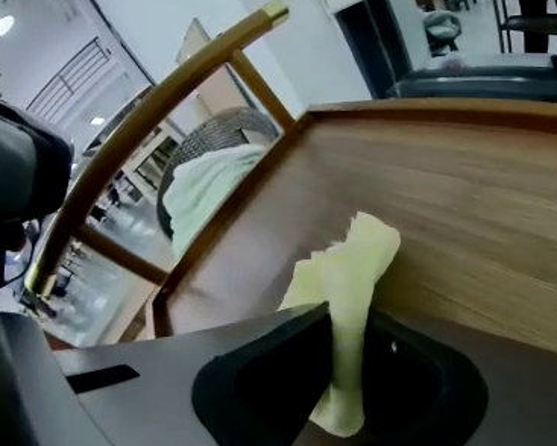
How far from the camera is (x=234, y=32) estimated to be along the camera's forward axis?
7.65 inches

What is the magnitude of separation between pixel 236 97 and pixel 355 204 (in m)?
0.903

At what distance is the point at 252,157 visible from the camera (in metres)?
0.747

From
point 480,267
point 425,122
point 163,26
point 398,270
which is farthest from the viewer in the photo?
point 163,26

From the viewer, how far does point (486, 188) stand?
85 millimetres

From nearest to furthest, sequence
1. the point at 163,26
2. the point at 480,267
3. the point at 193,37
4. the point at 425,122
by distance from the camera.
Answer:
the point at 480,267
the point at 425,122
the point at 193,37
the point at 163,26

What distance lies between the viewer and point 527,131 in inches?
2.89

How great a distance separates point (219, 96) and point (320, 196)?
1.061 meters

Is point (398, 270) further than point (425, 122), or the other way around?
point (425, 122)

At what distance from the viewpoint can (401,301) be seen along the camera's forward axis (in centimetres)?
9.5

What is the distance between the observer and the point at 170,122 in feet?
4.837

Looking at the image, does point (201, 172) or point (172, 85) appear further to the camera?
point (201, 172)

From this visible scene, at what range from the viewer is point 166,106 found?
0.654 ft

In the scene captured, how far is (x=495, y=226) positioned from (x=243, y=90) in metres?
0.911

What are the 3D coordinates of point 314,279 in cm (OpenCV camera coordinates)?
(2.0, 3.2, 12.9)

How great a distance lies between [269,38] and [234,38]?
361 millimetres

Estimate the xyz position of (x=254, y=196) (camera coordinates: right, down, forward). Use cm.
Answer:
(-2.6, -2.7, 24.4)

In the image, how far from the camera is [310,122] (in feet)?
0.832

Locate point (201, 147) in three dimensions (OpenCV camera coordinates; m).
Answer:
(-0.310, -0.282, 0.882)

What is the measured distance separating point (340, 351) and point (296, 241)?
84mm

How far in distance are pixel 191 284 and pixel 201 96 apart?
134.6 cm

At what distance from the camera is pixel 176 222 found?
738 mm

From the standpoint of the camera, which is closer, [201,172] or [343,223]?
[343,223]
